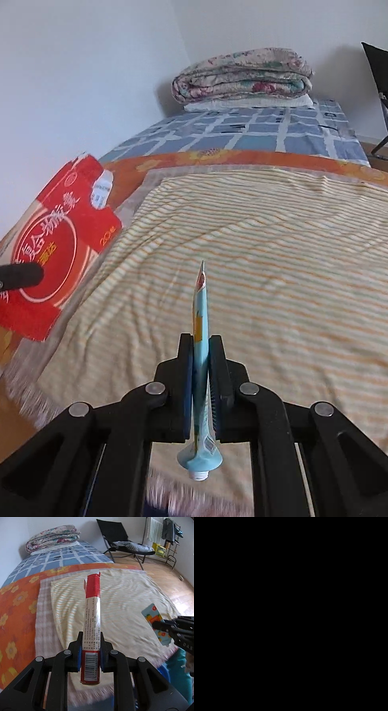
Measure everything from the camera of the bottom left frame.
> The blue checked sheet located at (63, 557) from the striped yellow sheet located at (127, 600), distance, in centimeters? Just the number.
70.0
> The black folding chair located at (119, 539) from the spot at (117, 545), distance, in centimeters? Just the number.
50.9
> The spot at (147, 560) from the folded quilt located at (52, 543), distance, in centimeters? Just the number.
199.3
